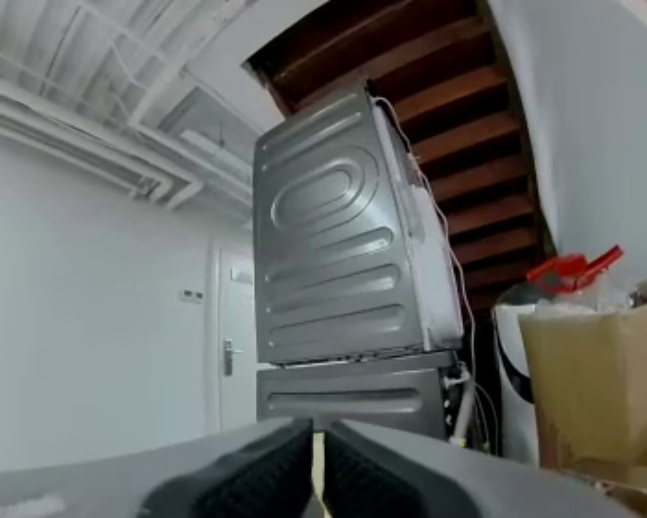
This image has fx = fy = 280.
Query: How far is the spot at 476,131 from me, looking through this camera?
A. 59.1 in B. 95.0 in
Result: A
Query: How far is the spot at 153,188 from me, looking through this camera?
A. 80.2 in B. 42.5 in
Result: A
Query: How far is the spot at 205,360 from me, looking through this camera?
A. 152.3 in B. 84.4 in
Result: B
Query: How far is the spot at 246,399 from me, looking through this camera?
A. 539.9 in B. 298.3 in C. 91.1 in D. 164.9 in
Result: C
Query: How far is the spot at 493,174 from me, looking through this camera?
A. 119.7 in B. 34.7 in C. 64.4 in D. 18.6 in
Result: C
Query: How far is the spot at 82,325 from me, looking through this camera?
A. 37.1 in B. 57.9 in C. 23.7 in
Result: B
